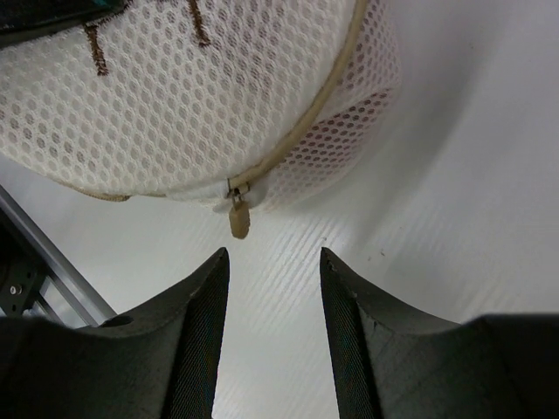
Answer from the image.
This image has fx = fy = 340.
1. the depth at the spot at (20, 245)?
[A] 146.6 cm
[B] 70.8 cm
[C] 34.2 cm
C
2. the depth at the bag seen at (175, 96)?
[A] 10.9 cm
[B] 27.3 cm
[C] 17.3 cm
A
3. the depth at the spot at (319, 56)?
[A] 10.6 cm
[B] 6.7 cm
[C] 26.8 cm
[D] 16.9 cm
A
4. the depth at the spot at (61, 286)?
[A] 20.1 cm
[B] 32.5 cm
B
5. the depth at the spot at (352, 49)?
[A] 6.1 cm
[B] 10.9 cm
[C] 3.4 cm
B
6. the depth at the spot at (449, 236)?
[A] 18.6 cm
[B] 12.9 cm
A
